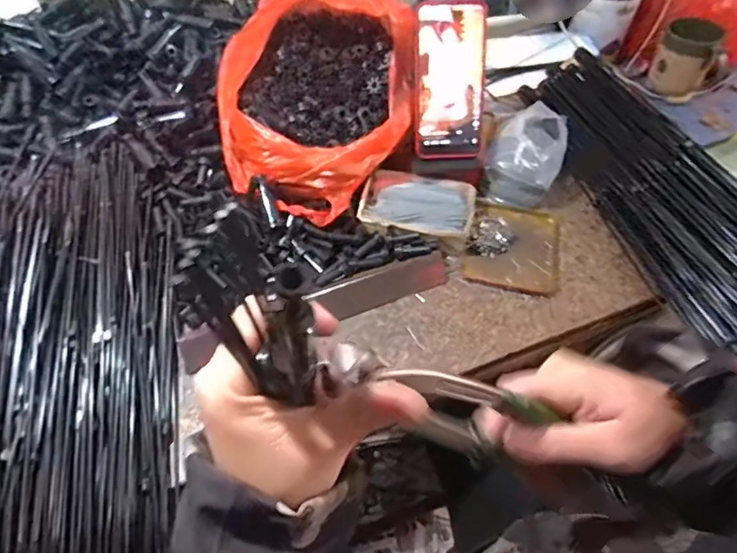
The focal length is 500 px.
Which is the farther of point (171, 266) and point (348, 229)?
point (348, 229)

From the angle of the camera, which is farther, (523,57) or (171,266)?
(523,57)

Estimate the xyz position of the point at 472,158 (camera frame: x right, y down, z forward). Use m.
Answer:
(0.122, -0.139, 0.596)

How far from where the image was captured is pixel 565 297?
54.8cm

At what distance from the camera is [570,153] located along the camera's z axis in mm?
656

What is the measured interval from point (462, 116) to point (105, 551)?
1.796ft

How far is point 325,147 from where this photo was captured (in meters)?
0.570

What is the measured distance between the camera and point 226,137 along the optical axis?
23.04 inches

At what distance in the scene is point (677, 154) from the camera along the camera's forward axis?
0.627 meters

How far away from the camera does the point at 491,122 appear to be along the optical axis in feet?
2.167

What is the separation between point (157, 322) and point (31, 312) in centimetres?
10.7

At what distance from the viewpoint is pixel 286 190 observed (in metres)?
0.583

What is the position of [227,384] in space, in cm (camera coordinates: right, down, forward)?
(-5.9, 4.5, 21.1)

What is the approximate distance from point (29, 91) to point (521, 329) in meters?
0.687

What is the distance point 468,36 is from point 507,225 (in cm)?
21.4

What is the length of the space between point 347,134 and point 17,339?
0.388m

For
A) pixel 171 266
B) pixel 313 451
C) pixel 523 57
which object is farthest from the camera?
pixel 523 57

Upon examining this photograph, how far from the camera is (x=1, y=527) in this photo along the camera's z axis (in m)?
0.368

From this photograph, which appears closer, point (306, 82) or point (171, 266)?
point (171, 266)

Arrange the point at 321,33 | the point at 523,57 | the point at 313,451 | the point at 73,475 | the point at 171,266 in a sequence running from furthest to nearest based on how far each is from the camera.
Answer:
the point at 523,57
the point at 321,33
the point at 171,266
the point at 73,475
the point at 313,451

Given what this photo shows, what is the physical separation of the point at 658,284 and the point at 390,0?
0.428 meters

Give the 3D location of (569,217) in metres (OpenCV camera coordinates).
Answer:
(0.249, -0.073, 0.624)

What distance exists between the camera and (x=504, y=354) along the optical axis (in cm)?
50.6
